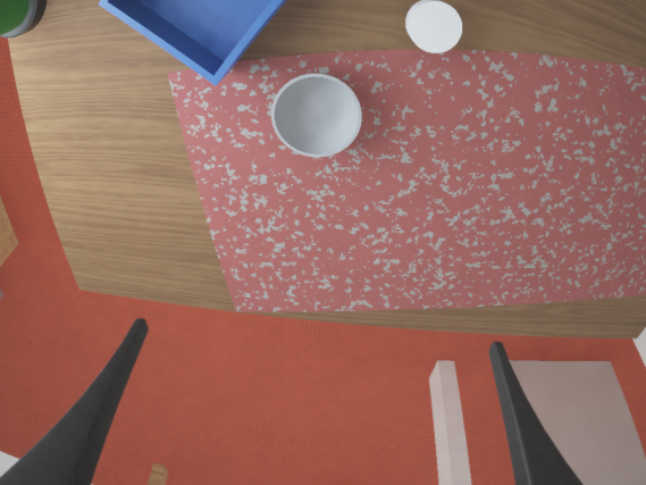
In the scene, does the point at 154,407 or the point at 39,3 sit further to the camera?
the point at 154,407

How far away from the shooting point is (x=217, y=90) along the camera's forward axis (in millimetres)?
399

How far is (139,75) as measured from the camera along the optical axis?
0.390 metres

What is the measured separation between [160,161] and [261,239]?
15.5cm

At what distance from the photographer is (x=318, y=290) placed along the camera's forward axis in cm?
56.4

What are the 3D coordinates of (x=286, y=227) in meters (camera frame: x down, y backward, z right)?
(-0.018, -0.502, -0.044)

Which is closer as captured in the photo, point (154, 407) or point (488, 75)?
point (488, 75)

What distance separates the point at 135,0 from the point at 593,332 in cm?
78.8

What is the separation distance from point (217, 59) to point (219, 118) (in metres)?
0.068

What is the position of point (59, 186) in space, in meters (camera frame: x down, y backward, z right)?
(-0.076, -0.483, -0.352)

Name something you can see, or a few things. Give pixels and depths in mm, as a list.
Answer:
- cap (434, 25): 325 mm
- tray (207, 2): 340 mm
- bowl (316, 115): 408 mm

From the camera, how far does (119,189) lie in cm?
48.1

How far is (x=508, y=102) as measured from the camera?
0.384 m

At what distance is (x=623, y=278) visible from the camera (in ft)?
1.696

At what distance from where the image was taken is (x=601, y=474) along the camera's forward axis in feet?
3.915

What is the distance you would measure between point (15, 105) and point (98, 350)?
1246 mm

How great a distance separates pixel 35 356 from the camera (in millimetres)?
1950
